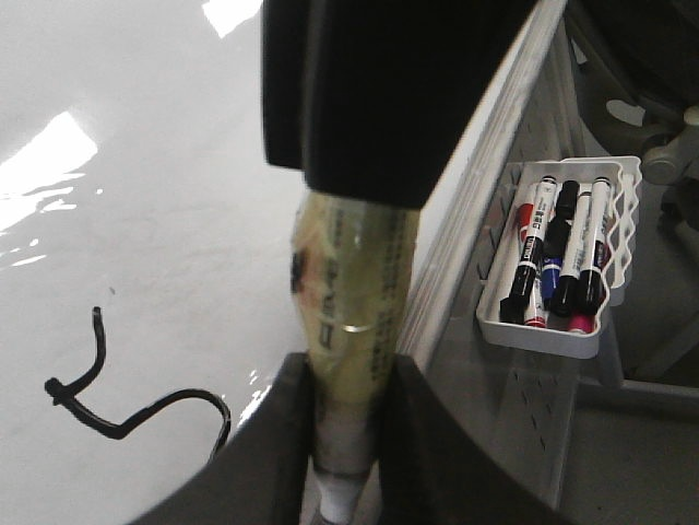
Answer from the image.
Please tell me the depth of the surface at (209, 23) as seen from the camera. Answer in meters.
about 0.264 meters
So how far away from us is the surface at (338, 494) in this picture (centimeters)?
about 11.0 centimeters
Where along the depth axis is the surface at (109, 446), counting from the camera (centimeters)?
about 16.6 centimeters
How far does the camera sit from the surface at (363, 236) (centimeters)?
about 8.9 centimeters
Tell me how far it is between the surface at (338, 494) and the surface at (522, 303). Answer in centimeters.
about 33.0 centimeters
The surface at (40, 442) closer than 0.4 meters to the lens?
yes
